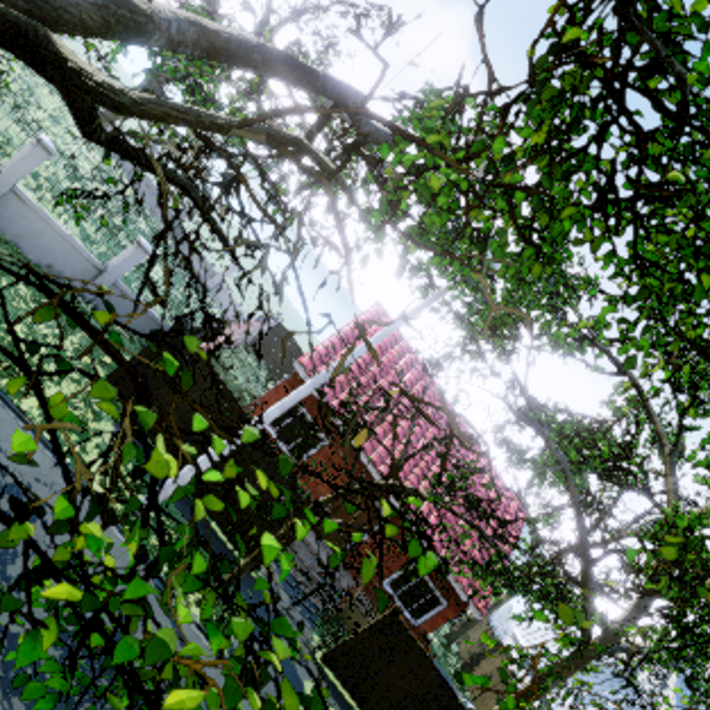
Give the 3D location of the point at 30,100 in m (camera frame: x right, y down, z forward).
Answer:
(-13.30, -10.11, 31.76)

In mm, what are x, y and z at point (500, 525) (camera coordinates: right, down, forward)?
(2551, 3041, 12372)

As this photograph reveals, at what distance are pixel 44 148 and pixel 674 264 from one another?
1569cm

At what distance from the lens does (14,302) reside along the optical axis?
668 inches

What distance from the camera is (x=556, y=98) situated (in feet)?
16.5

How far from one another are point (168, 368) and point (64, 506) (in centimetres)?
139

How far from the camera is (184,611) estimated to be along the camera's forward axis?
6.65 ft

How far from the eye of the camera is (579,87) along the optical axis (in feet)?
14.6

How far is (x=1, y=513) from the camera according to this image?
2855 mm

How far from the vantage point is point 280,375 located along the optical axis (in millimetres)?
41297

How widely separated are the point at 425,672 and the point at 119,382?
11.0 metres

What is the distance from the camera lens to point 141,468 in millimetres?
2680

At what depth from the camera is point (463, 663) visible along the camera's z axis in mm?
35150

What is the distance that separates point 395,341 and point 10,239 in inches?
544

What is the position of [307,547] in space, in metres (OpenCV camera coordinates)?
(-1.45, 6.06, 21.80)

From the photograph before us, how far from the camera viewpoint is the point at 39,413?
14.2 metres

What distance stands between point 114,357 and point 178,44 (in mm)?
2652
